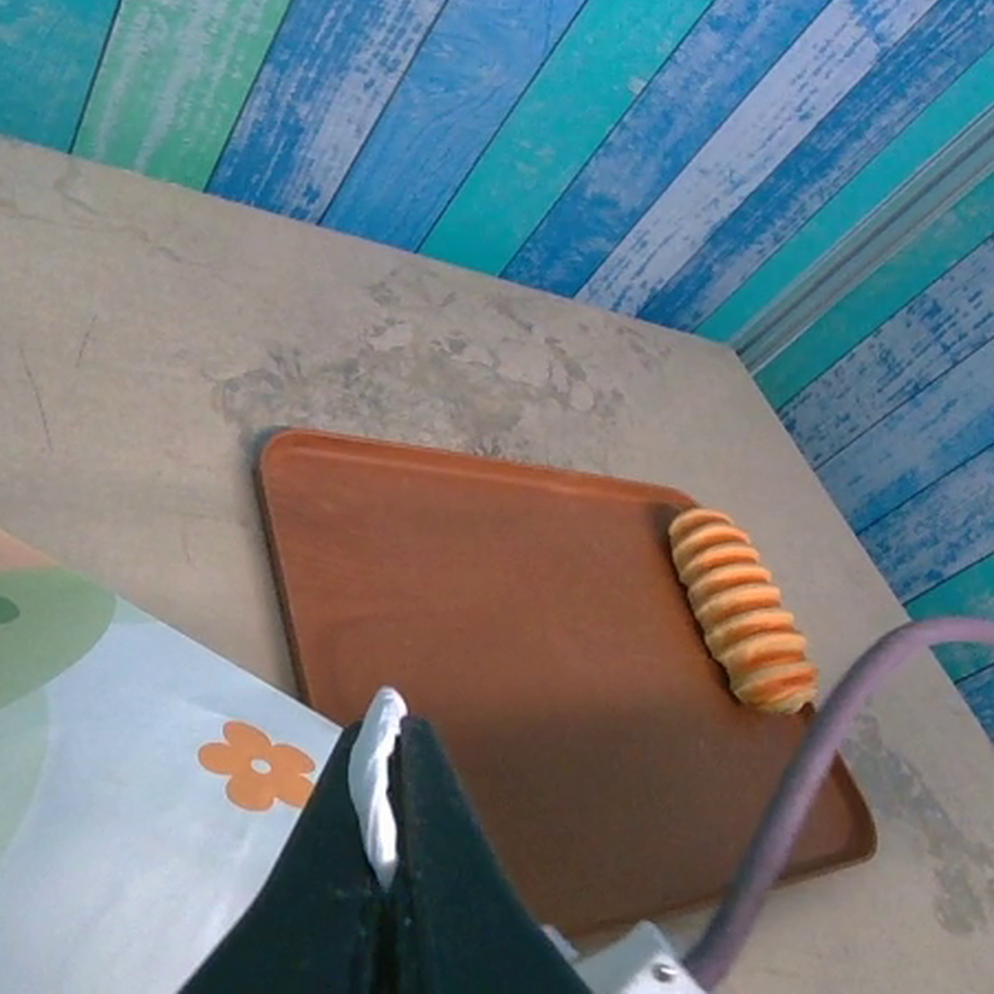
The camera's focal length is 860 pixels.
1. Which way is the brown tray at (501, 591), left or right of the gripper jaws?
Right
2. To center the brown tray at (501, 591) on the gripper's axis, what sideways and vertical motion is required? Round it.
Right by 0.07 metres, then down by 0.21 metres
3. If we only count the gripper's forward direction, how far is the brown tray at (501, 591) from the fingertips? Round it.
0.33 metres
